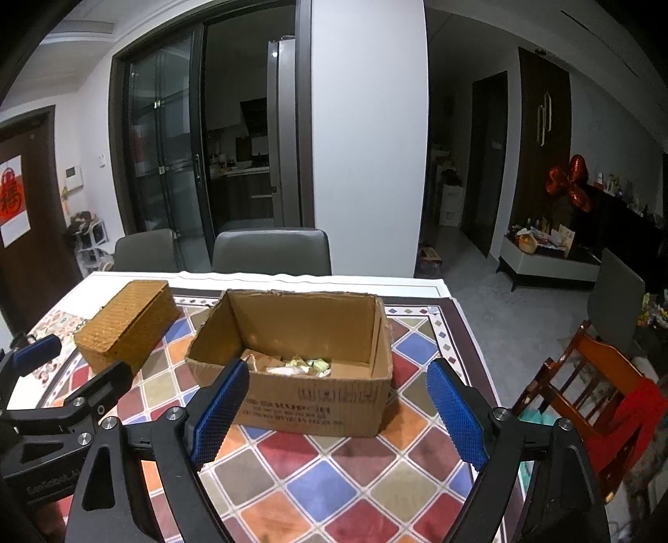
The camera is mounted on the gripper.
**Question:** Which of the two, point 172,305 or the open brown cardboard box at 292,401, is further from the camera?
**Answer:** That's point 172,305.

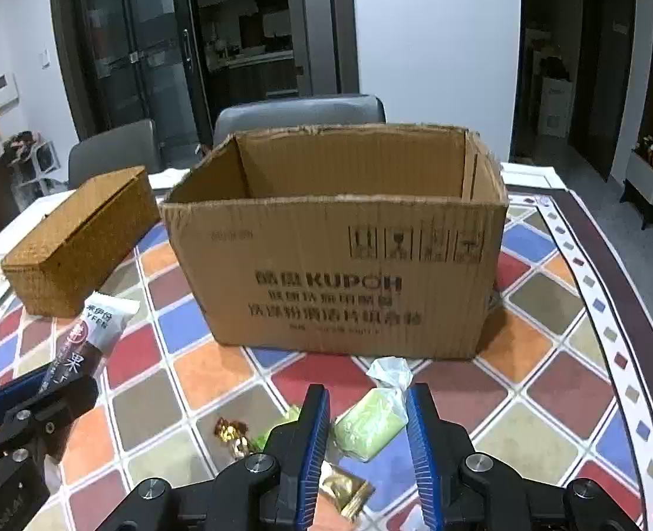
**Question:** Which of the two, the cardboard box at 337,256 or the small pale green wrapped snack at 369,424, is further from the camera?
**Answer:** That's the cardboard box.

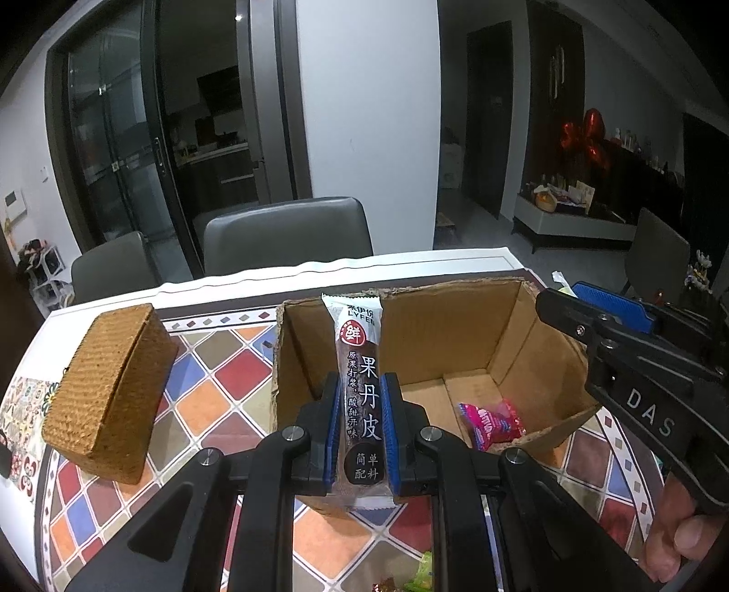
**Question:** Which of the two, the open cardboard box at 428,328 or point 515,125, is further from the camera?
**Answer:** That's point 515,125.

